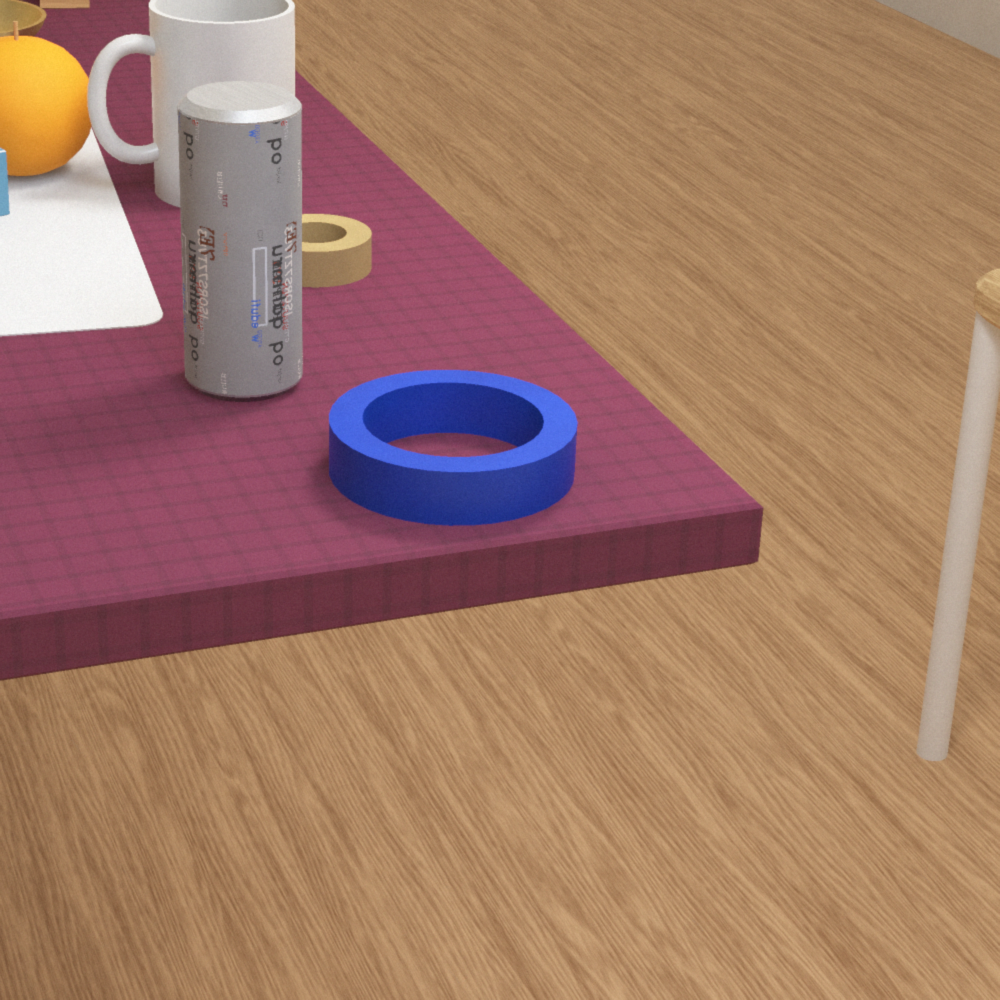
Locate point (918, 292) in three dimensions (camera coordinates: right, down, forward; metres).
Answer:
(0.577, -0.286, 3.159)

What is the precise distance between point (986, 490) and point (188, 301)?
1.730 m

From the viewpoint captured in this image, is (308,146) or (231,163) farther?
(308,146)

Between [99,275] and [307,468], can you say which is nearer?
[307,468]

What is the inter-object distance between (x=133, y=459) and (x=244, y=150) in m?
0.139

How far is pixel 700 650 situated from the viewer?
7.372 ft

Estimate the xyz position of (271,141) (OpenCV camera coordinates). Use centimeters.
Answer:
(-9.7, -15.2, 97.2)

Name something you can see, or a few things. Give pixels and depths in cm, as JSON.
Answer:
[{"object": "can", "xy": [241, 239], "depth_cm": 98.6}]

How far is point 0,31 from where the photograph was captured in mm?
1544

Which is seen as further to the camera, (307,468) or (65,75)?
(65,75)

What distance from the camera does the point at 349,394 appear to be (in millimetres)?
976

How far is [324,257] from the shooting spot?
1.149 m

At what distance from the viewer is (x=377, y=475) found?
3.026 feet

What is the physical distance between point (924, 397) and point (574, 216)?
29.85 inches

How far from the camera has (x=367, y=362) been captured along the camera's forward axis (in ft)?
3.512

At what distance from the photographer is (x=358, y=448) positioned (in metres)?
0.928

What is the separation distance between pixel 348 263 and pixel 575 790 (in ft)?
3.115

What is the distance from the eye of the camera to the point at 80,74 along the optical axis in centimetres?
127.5
